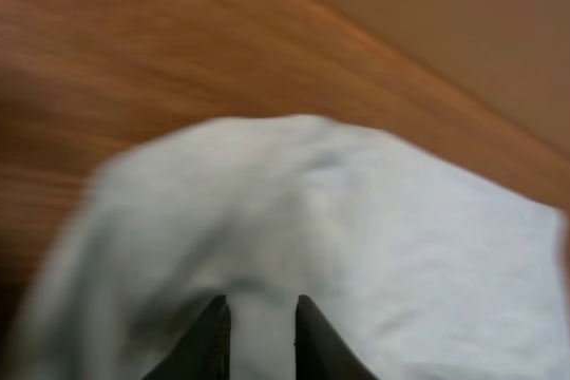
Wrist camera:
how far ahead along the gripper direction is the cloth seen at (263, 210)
Estimated 43 mm.

